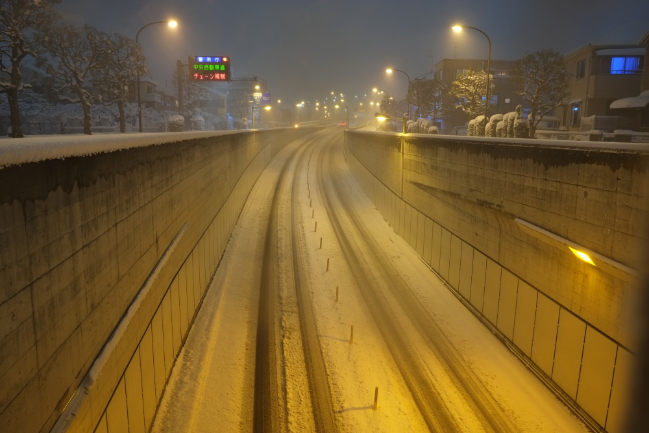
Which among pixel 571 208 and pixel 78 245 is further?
pixel 571 208

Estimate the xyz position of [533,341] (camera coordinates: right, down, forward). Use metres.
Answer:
(6.55, 3.92, 14.72)

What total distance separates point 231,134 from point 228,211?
18.6ft

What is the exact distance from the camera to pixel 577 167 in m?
12.9

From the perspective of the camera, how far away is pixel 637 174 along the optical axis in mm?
10539

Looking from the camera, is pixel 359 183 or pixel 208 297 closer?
pixel 208 297

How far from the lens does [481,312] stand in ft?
61.5

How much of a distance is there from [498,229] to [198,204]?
12165 millimetres

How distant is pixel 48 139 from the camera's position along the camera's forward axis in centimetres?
774

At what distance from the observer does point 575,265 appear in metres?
12.8

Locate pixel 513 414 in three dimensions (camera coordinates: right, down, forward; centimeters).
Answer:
(526, 551, 1309)

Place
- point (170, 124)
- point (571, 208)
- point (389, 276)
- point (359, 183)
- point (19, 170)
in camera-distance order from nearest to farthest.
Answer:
1. point (19, 170)
2. point (571, 208)
3. point (389, 276)
4. point (170, 124)
5. point (359, 183)

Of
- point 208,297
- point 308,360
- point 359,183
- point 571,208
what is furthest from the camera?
point 359,183

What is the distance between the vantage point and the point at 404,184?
3159cm

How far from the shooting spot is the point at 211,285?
72.6 ft

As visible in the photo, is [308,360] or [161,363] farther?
[308,360]

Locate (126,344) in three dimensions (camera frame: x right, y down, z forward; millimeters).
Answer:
(-4163, 2685, 9875)

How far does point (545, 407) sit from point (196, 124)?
65.3 metres

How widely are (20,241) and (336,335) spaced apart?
44.8ft

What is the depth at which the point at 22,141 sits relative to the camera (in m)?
6.41

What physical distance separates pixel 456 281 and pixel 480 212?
3.87 meters

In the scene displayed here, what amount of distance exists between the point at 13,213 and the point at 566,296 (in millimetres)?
13071

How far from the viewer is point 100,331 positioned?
864 centimetres
